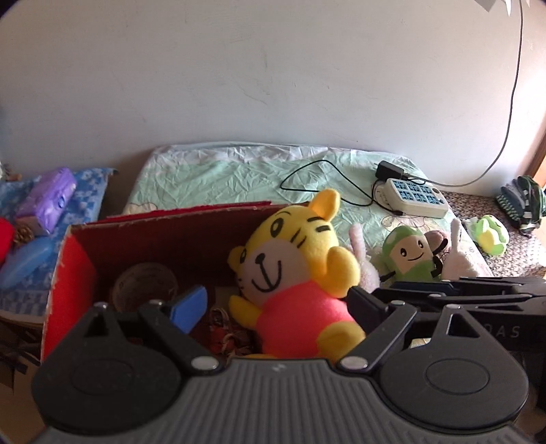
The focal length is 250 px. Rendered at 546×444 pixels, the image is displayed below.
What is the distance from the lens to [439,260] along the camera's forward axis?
13.38 inches

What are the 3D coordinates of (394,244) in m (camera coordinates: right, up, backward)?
(0.177, -0.026, -0.370)

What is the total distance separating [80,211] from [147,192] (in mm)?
162

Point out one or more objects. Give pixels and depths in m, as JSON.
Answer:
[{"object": "green bedsheet", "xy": [222, 178], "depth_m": 0.515}, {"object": "white power strip", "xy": [414, 198], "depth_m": 0.514}]

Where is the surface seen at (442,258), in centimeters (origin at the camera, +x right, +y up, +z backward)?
(25.5, -4.8, -34.1)

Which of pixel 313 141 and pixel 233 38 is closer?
pixel 233 38

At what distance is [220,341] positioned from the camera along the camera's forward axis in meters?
0.247

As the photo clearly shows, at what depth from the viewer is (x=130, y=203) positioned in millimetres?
426

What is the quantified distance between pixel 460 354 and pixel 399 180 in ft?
1.872

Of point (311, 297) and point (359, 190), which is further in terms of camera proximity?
point (359, 190)

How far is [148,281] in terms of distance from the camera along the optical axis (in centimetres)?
29.4

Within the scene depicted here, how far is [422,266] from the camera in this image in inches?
13.14

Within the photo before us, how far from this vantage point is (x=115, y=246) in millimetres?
247

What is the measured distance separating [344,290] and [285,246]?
0.065 meters

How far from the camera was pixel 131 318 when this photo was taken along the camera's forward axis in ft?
0.270

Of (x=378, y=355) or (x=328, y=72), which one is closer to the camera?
(x=378, y=355)

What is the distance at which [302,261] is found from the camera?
0.215 m

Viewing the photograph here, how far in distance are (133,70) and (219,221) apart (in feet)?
1.571
